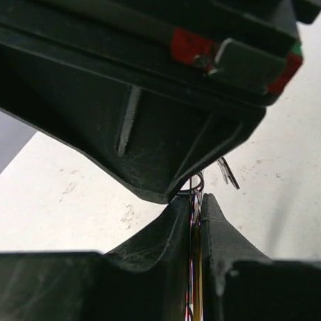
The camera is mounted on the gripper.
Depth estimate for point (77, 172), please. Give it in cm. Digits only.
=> 54.4
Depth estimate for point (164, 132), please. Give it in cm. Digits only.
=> 8.4
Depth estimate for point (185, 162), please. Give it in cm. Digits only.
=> 9.5
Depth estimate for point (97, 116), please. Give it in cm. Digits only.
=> 8.3
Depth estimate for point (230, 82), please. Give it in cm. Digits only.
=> 4.9
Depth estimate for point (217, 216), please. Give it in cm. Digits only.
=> 10.9
